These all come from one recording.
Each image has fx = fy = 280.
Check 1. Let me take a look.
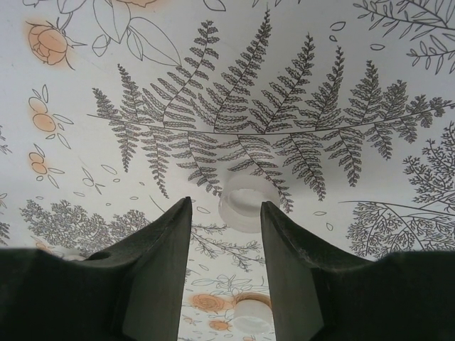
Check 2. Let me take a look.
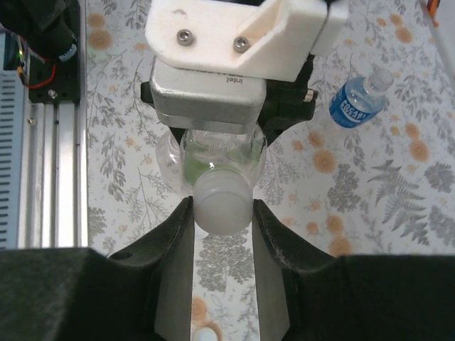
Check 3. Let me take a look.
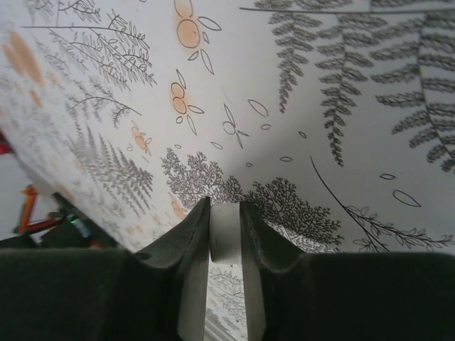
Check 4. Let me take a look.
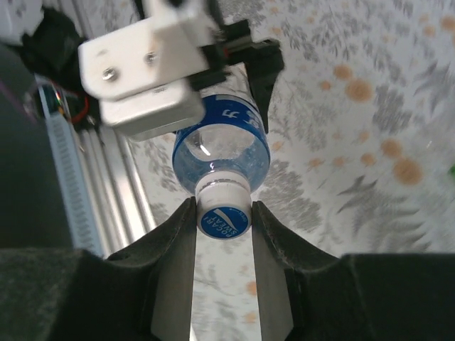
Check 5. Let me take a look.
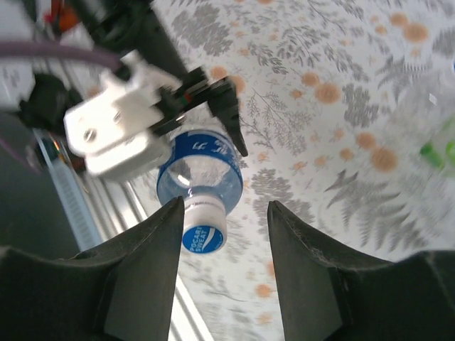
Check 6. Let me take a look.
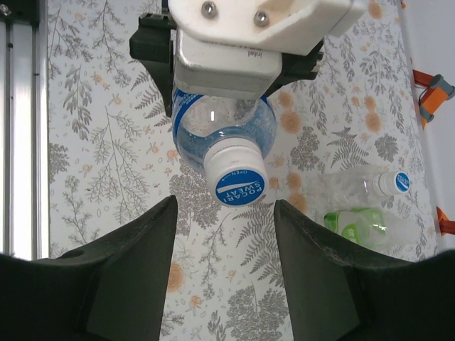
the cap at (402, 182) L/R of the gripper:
Right
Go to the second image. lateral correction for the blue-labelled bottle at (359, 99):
Right
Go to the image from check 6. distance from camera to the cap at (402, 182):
353 mm
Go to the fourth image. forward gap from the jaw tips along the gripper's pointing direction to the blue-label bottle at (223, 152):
35 mm
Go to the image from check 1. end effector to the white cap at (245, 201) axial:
7 mm
